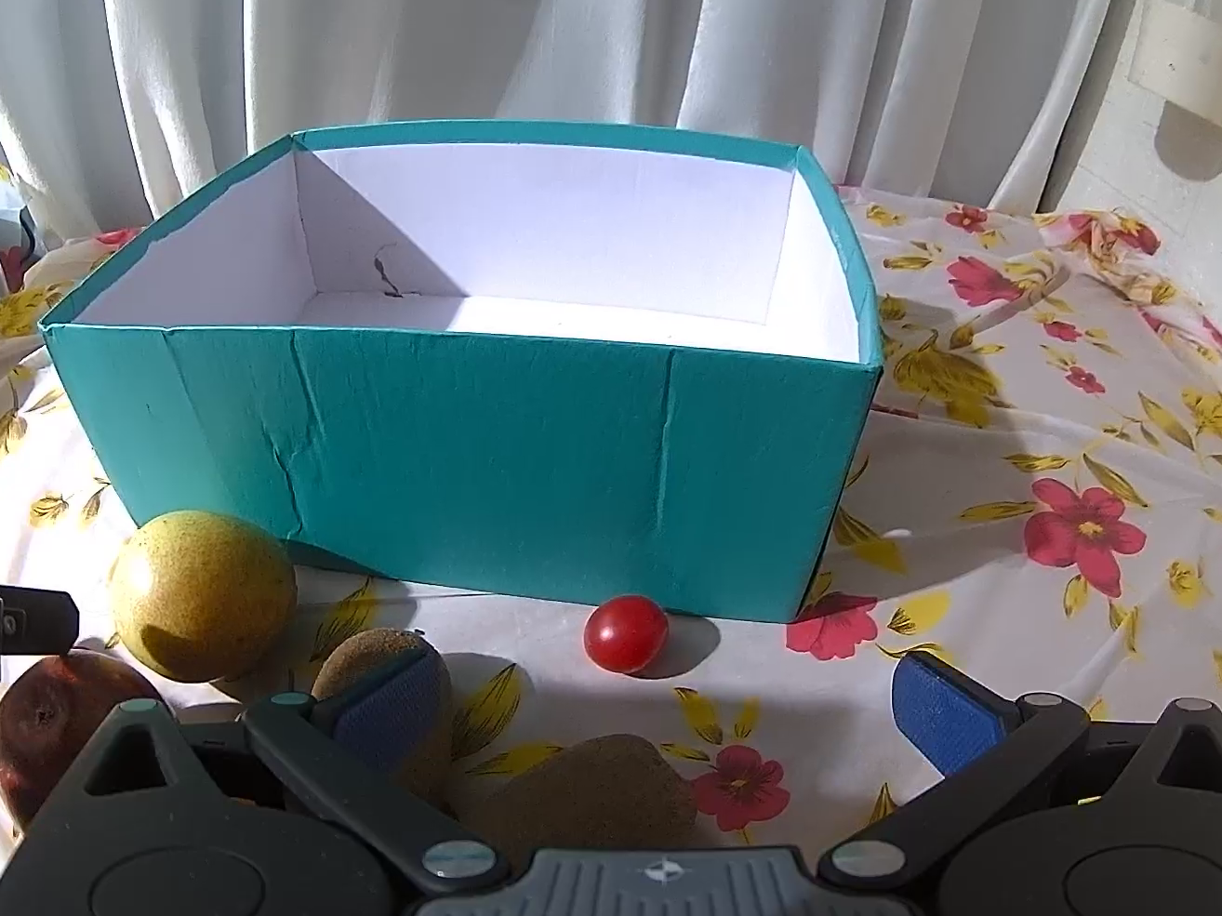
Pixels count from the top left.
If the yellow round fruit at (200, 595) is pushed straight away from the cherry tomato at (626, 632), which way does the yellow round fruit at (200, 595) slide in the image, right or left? left
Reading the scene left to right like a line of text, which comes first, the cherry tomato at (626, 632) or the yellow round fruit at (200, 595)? the yellow round fruit
